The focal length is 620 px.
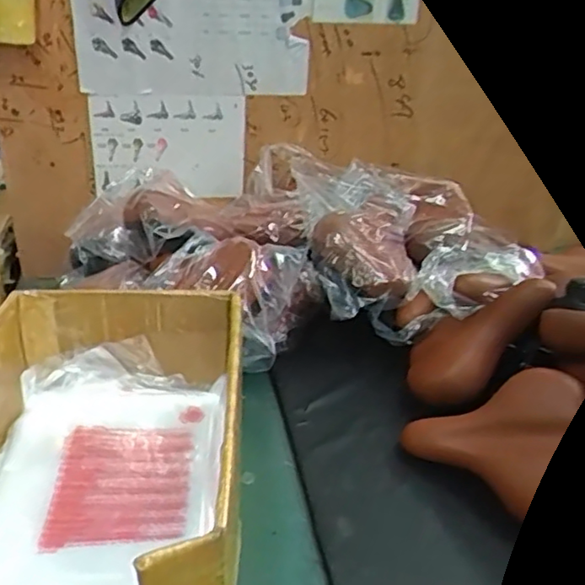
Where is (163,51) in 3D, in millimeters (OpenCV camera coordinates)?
(-216, -405, 1041)

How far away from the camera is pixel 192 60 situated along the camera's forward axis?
106.0 cm

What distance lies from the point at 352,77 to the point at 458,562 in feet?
2.850

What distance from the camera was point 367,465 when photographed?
839 millimetres

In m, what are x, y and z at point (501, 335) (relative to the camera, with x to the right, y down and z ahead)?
(0.305, 0.063, 0.900)

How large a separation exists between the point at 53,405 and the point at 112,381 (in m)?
0.084

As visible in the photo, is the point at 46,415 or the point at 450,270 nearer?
the point at 46,415

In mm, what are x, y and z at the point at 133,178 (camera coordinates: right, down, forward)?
(-280, -201, 1091)

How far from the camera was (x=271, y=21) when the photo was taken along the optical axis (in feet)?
3.337

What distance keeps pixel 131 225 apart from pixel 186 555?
2.104 feet

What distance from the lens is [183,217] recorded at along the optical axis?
951 mm

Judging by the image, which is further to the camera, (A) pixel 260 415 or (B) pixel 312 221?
(B) pixel 312 221

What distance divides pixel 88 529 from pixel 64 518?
0.113ft

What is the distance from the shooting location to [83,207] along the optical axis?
3.677 feet

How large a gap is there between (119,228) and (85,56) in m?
0.293

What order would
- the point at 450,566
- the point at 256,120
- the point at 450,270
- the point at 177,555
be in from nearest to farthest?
the point at 177,555 → the point at 450,566 → the point at 450,270 → the point at 256,120

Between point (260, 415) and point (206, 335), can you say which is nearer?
point (206, 335)

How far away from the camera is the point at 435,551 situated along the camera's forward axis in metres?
0.727

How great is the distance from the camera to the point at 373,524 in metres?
0.759

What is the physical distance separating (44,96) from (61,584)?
78.7 cm

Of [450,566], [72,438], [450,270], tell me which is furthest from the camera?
[450,270]

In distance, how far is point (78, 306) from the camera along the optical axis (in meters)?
0.804

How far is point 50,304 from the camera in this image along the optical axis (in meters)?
0.787
